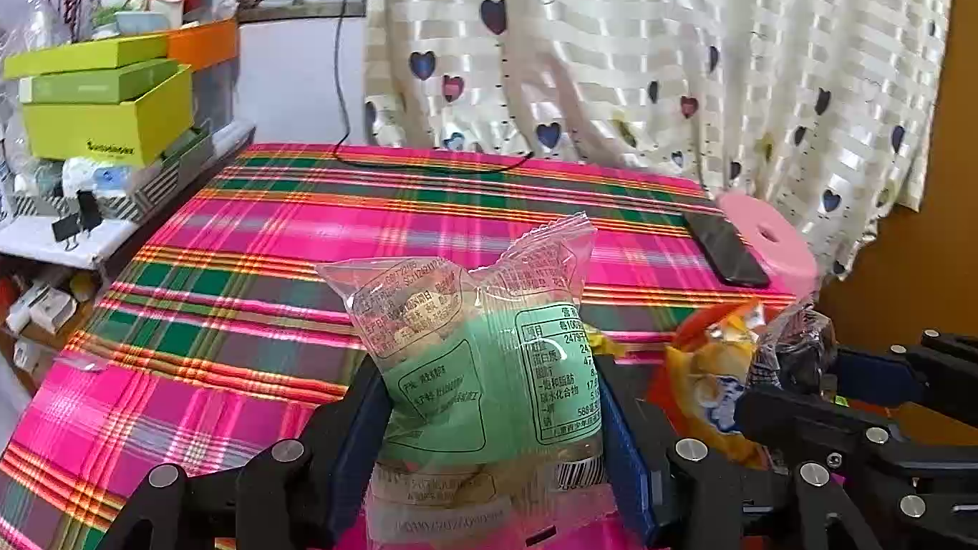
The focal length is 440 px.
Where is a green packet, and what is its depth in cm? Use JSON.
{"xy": [508, 384], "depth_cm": 9.5}
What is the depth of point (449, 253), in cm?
44.3
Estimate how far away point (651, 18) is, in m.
0.631
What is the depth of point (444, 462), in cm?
9.5
